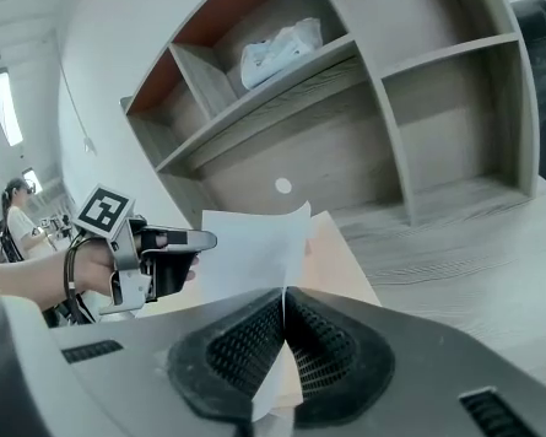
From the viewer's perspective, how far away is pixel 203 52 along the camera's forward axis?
0.33 meters

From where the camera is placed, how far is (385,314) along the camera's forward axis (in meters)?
0.07

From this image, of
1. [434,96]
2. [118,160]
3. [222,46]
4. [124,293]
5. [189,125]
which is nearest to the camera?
[124,293]

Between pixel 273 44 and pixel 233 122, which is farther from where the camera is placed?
pixel 233 122

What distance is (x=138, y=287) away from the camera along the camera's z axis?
19.7 centimetres

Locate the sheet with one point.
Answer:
(253, 247)

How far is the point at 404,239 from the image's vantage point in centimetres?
28.9

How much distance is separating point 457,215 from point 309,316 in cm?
36.2

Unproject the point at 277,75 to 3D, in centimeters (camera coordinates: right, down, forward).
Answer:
(0.5, -22.5, 24.3)

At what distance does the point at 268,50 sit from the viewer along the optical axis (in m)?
0.26

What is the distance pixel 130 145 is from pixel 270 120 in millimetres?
798

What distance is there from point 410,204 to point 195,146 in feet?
1.79

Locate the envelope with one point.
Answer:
[333,252]

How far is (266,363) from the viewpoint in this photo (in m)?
0.09

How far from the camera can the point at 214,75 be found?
1.171 ft

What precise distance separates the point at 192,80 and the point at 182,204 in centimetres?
39.1

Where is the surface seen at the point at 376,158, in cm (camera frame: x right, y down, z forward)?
(23.5, -13.3, 37.1)

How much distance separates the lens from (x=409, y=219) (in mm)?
301

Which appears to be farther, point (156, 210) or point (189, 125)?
point (156, 210)
